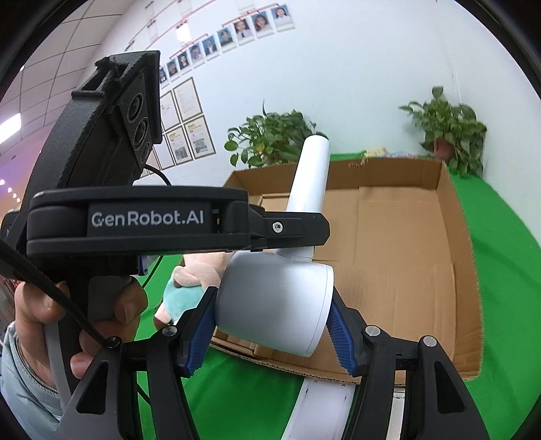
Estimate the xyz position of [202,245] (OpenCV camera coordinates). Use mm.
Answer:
(-21, 4, 62)

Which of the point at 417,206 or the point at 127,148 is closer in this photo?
the point at 127,148

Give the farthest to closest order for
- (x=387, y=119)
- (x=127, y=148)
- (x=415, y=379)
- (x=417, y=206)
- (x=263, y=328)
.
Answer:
(x=387, y=119) → (x=417, y=206) → (x=263, y=328) → (x=127, y=148) → (x=415, y=379)

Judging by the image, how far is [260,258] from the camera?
11.8cm

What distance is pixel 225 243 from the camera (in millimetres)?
66

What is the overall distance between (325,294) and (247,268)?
0.044 m

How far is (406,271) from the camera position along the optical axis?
27.4 centimetres

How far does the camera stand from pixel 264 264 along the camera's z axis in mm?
113

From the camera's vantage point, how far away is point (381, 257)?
0.307 m

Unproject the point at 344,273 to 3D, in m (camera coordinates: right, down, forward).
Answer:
(0.120, 0.066, 0.317)

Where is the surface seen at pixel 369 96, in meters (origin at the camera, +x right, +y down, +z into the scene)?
(0.525, -0.719, 0.836)

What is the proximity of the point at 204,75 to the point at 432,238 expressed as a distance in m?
1.572

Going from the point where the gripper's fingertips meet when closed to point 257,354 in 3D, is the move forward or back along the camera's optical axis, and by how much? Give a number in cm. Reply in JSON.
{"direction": "forward", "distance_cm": 10.3}

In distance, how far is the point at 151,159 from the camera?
1.813m

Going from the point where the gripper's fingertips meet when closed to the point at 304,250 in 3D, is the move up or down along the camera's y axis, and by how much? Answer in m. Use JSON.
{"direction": "up", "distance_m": 0.026}

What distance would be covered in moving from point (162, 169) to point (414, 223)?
213.5 cm

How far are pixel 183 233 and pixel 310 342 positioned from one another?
83 mm

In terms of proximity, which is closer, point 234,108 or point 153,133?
point 153,133

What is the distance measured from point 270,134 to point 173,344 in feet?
3.421

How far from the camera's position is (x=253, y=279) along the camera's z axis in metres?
0.108

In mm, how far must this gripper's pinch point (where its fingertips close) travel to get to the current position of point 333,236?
266

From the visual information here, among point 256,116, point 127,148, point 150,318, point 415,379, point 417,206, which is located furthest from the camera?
point 256,116

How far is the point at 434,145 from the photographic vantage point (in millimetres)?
729

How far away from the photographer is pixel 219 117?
1274 mm

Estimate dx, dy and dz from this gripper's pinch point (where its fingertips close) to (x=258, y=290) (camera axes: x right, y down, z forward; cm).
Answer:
(-0.7, -0.7, -2.4)

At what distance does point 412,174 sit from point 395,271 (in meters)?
0.193

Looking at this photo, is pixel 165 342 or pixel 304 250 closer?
pixel 165 342
